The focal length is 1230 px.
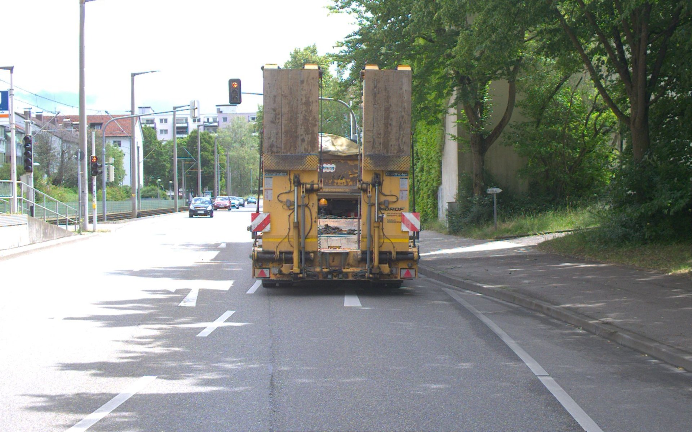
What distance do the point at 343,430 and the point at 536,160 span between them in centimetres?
3410

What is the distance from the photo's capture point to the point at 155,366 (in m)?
11.3

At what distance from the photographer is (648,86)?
2679 cm

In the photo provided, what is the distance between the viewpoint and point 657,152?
26.8 metres

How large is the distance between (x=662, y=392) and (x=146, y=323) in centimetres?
714

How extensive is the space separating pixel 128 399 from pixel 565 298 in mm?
9441

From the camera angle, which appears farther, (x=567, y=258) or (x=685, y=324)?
(x=567, y=258)

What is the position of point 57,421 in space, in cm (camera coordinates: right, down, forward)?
(-198, 145, 855)

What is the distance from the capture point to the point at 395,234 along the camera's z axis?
18259 millimetres

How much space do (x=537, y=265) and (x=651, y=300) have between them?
25.3ft

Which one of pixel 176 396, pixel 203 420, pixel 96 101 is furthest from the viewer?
pixel 96 101

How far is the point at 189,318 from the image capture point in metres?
15.7

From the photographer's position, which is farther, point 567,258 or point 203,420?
point 567,258

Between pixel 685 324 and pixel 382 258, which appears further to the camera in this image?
pixel 382 258

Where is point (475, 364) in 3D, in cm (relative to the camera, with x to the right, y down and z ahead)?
(124, 142, 1160)

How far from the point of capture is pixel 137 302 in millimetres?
17835

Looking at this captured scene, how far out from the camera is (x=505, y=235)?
35892 mm

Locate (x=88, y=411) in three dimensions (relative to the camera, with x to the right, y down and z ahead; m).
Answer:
(-1.85, 1.45, 8.97)

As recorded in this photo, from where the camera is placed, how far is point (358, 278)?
18.4 meters

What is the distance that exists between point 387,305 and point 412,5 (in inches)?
485

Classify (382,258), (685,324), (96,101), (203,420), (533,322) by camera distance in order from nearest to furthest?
(203,420) → (685,324) → (533,322) → (382,258) → (96,101)

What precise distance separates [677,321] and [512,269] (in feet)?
31.5

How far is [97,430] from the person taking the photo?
8.22 meters
